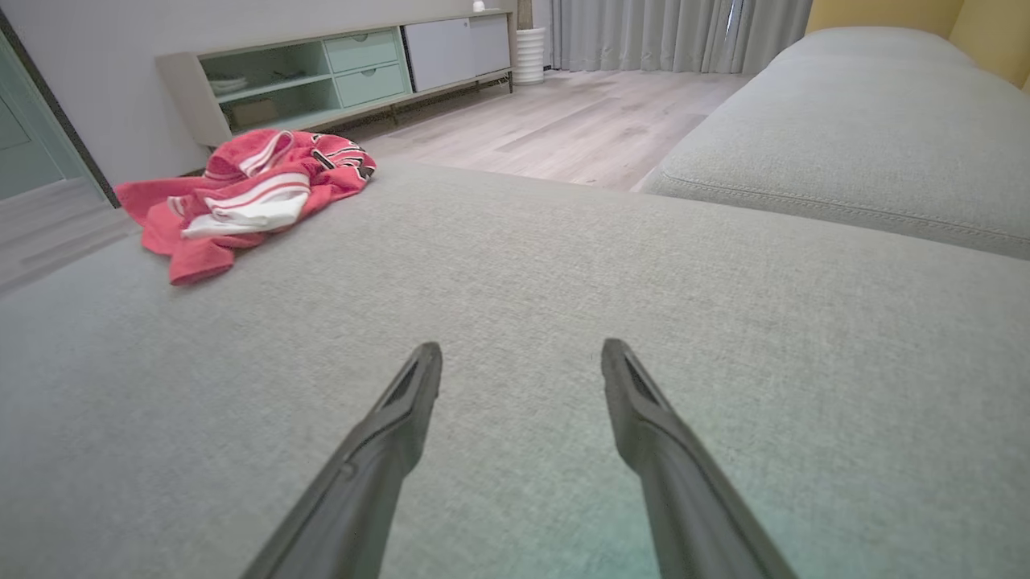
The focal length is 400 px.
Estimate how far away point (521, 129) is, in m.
2.029
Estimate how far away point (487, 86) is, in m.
3.060
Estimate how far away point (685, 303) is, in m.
0.204
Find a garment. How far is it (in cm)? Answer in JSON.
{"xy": [242, 189], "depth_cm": 32.3}
